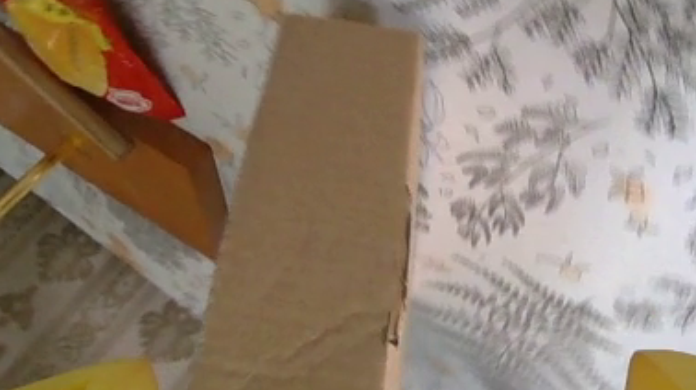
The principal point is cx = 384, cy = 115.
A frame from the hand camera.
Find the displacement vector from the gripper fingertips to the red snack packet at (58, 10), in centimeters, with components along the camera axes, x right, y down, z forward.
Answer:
-15.3, -8.4, 23.9
